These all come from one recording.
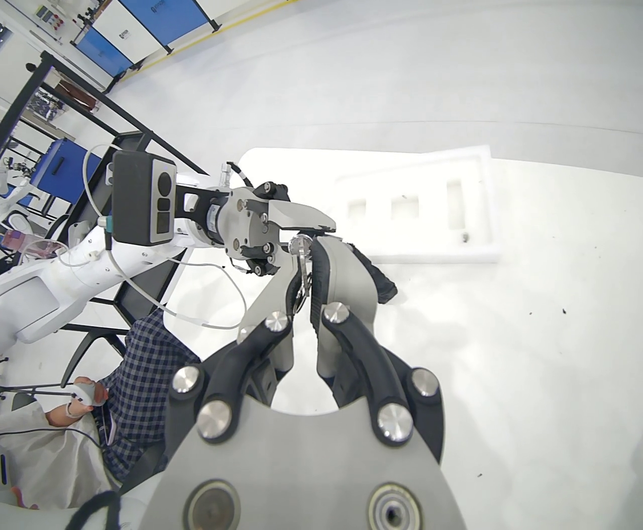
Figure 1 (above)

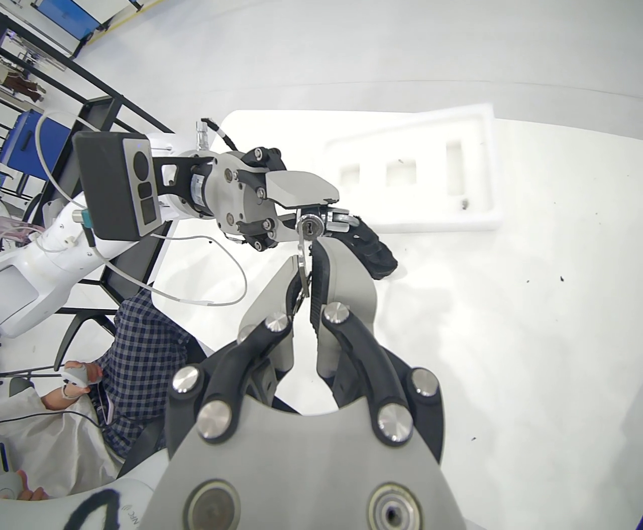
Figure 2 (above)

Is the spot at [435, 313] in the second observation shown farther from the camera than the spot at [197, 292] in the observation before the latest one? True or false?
False.
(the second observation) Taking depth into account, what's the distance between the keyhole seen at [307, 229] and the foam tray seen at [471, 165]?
0.35m.
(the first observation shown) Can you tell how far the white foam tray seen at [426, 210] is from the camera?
0.42m.
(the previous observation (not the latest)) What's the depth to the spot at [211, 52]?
2.71m.
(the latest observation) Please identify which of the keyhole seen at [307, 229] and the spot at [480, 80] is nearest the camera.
The keyhole seen at [307, 229].
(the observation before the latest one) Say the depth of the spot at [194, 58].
2.89m.
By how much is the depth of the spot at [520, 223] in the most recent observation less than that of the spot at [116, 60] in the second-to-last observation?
3.25m.
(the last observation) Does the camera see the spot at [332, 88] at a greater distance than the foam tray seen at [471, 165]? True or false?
True.
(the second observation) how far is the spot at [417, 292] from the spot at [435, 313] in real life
0.04m.
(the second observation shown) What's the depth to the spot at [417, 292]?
0.39m.
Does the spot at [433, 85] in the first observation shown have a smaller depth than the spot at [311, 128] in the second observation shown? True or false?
False.
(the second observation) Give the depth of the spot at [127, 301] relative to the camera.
0.62m.
